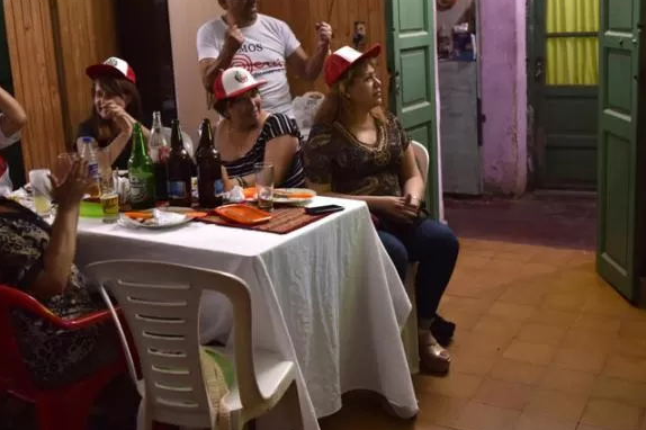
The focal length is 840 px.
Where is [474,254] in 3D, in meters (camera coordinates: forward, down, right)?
(4.74, 0.22, 0.85)

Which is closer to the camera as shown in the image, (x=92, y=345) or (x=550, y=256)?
(x=92, y=345)

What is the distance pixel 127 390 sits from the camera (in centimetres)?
294

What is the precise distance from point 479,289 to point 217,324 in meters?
1.98

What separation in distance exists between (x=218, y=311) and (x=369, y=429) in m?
0.75

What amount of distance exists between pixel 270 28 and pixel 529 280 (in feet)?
6.08

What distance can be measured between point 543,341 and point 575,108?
294cm

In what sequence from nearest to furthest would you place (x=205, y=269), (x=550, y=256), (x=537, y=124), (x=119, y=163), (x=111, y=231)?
(x=205, y=269)
(x=111, y=231)
(x=119, y=163)
(x=550, y=256)
(x=537, y=124)

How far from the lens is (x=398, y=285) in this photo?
9.48 ft

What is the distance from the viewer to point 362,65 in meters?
3.13

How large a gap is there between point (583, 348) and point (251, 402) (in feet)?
5.76

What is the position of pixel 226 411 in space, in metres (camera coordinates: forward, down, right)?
(2.18, 0.50, -0.25)

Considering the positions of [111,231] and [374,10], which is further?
[374,10]

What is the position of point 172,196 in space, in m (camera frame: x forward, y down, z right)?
(2.86, -0.06, -0.51)

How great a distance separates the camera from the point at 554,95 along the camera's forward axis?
6.07m

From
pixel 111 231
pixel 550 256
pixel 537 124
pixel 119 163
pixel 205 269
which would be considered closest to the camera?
pixel 205 269

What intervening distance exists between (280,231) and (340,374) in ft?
1.99

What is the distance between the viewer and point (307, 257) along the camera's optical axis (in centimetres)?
250

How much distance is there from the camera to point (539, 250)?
188 inches

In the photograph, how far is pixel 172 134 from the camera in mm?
2918

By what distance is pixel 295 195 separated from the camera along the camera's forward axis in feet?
9.37

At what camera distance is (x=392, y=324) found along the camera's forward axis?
2787 mm

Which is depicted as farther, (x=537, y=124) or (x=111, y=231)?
(x=537, y=124)
